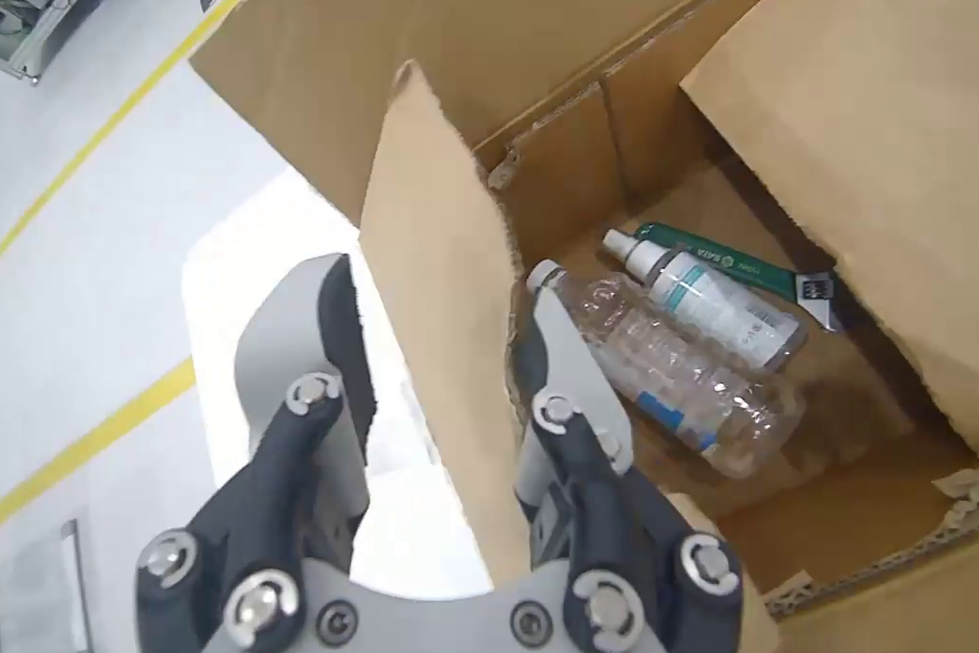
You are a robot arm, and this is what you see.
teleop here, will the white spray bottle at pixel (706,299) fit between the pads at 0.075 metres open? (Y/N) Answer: Y
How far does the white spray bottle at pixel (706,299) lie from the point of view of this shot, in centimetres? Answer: approx. 26.7 centimetres
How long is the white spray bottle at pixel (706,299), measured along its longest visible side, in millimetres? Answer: approx. 134 millimetres
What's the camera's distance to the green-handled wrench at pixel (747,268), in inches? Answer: approx. 11.7 inches
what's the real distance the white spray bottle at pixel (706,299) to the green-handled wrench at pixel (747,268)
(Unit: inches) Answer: approx. 2.3 inches
